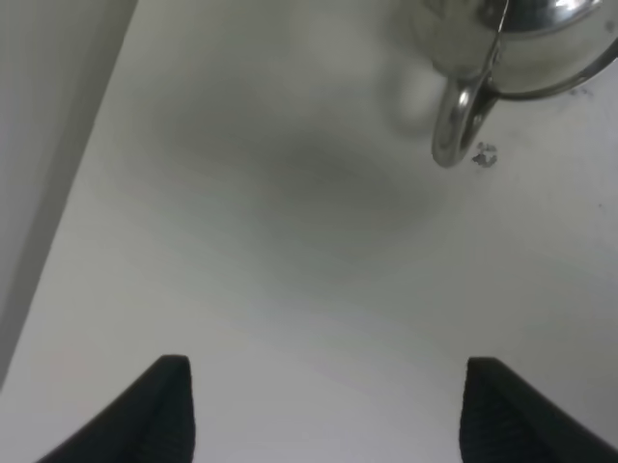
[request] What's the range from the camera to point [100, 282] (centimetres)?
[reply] 37 centimetres from the camera.
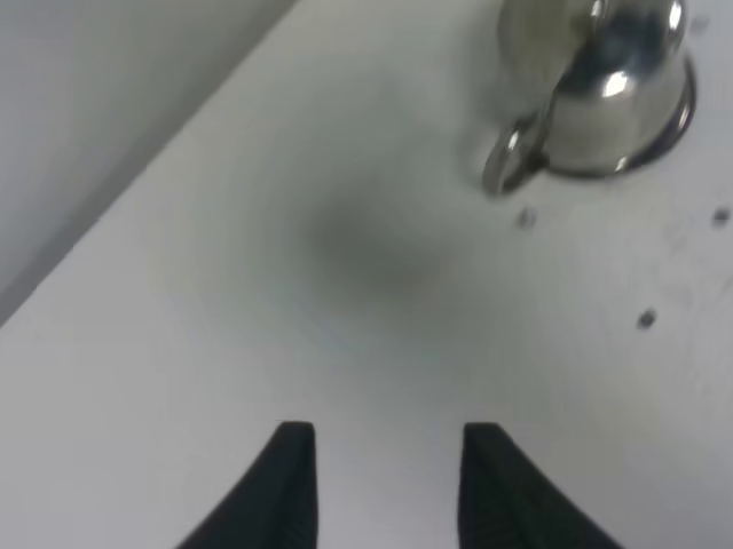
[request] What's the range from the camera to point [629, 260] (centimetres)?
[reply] 36 centimetres from the camera.
